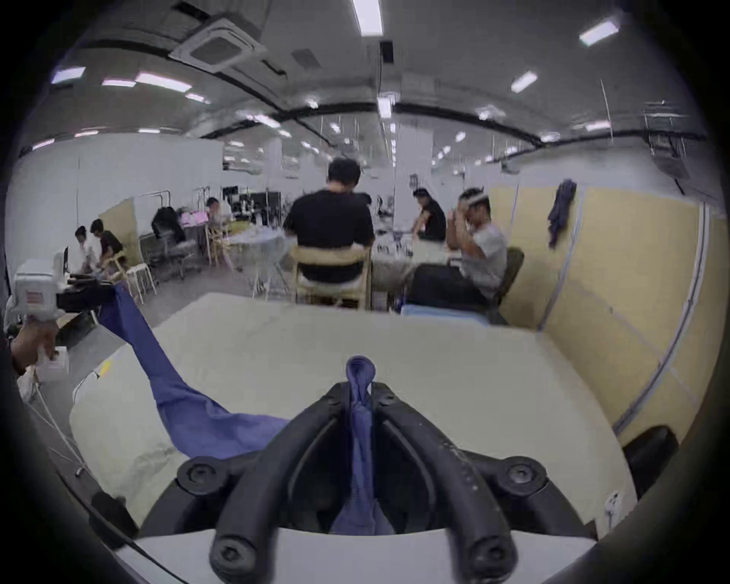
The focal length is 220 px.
I'd like the distance from the camera to the surface at 483,283. Use centimeters. Reply in plain English. Approximately 135 centimetres.
What is the distance between the camera and the surface at 521,146? Use centimeters. Reply in plain English. The depth is 521 centimetres.
Which lies at the greater depth: the surface at 318,162 or the surface at 507,188? Reply in plain English. That would be the surface at 318,162.
distance from camera to the surface at 329,230? Use centimeters. Reply in plain English. Roughly 118 centimetres from the viewpoint.
How far does the camera sit from the surface at 195,302? Use centimeters. Reply in plain English. That's 100 centimetres.
In three-dimensional space, how far apart are the surface at 318,162 and the surface at 521,146? Use centimeters. Reply in plain English. 757 centimetres
How far from the camera would you say the surface at 224,229 is? Use centimeters. Reply in plain English. That's 267 centimetres.
If I drew a straight line from the surface at 224,229 to the surface at 329,230, how long would it be? Use centimeters. Reply in plain English. Looks like 247 centimetres.
